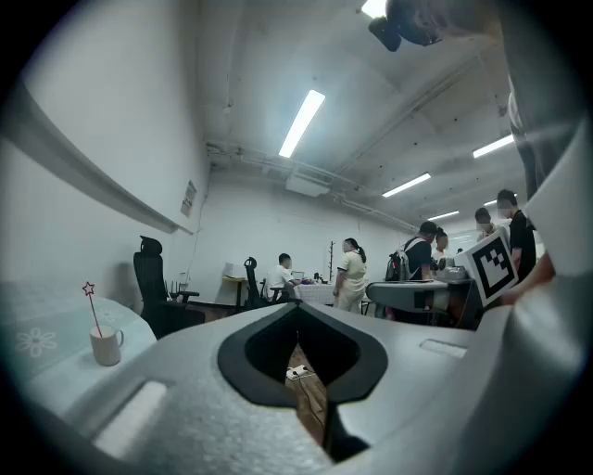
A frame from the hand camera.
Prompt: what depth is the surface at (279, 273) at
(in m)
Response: 2.17 m.

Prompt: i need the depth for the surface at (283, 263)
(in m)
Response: 2.37 m.

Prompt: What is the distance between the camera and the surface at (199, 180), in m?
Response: 2.27 m.

